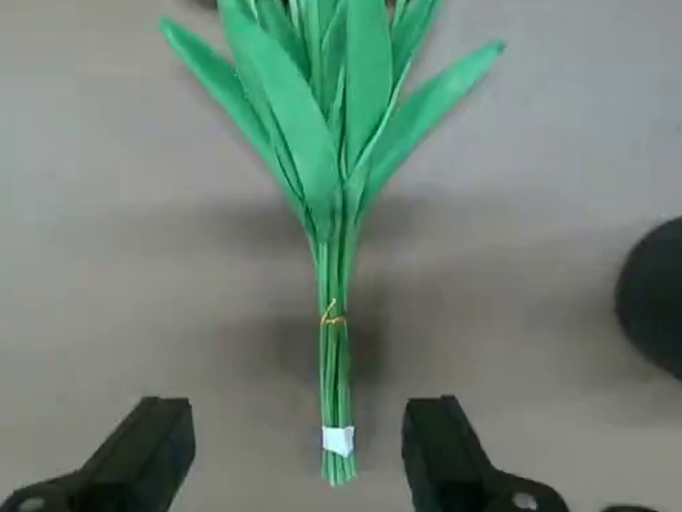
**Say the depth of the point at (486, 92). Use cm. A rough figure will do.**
28 cm

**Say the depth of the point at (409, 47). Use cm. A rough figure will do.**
24 cm

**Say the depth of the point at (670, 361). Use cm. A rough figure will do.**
26 cm

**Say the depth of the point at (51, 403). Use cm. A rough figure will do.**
33 cm

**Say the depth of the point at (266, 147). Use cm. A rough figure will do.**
25 cm

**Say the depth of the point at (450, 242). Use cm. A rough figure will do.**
30 cm

